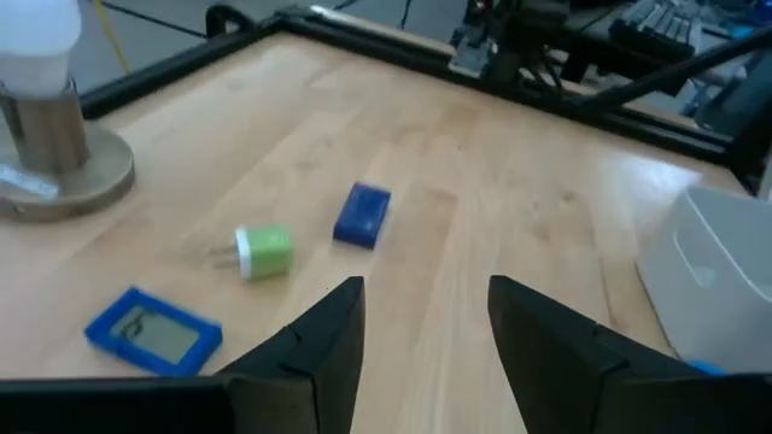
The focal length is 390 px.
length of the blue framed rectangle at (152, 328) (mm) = 65
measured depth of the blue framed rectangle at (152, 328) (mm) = 221
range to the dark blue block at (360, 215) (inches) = 12.6
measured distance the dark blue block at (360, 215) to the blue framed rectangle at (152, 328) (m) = 0.162
